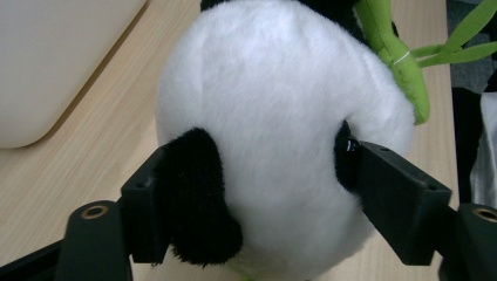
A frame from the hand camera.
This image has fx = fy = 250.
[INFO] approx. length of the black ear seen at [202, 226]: 4 cm
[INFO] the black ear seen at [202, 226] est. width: 2 cm
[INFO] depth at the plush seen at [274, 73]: 7 cm
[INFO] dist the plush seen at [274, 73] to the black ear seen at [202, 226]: 5 cm
